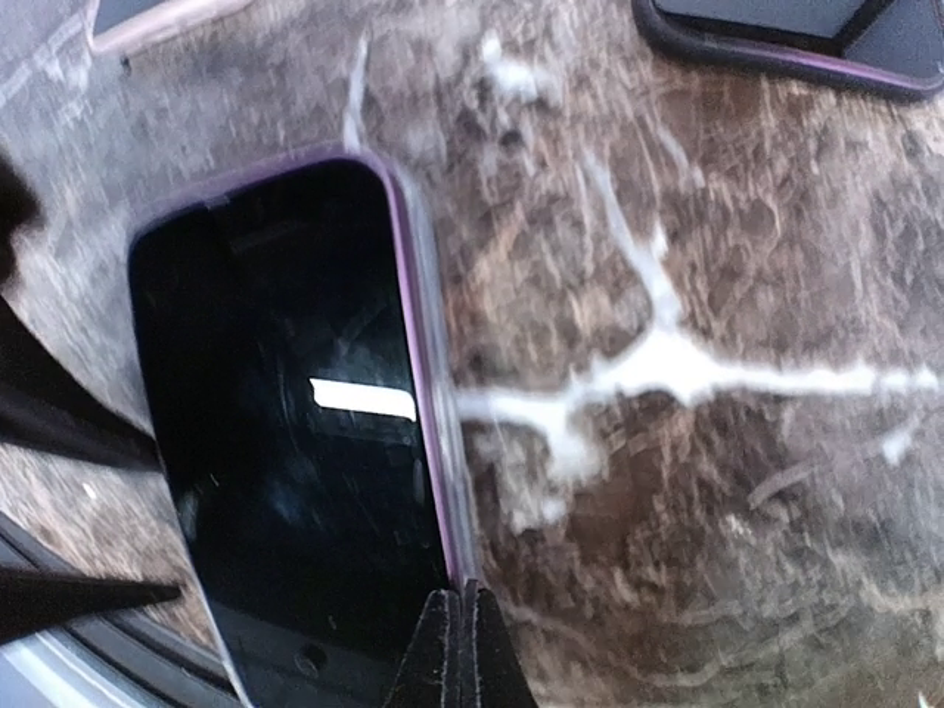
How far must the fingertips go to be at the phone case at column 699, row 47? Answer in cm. My estimate: 12.0 cm.
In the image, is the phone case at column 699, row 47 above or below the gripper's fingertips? The phone case at column 699, row 47 appears above the gripper's fingertips in the image.
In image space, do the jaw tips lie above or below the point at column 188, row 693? The jaw tips appear above the point at column 188, row 693 in the shot.
